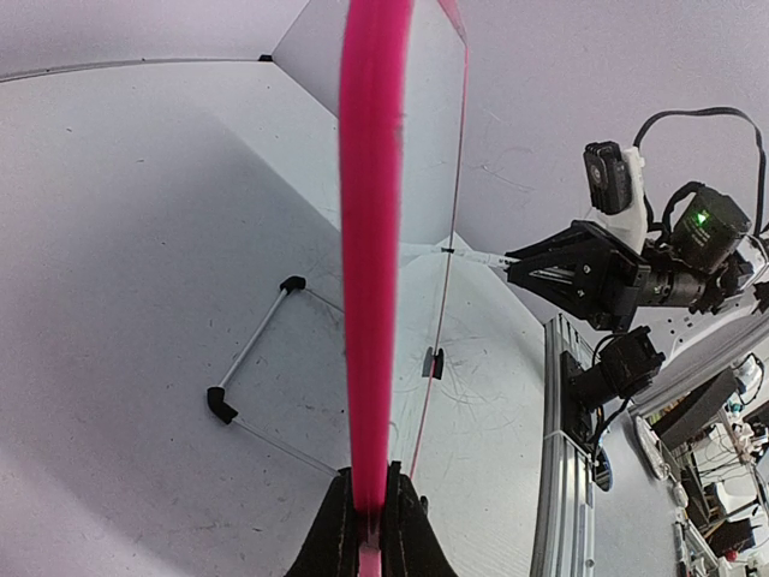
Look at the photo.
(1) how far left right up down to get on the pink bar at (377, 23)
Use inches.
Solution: right by 0.0 in; up by 3.8 in
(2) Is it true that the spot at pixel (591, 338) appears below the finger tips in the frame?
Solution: no
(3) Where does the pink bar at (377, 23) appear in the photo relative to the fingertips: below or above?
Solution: above
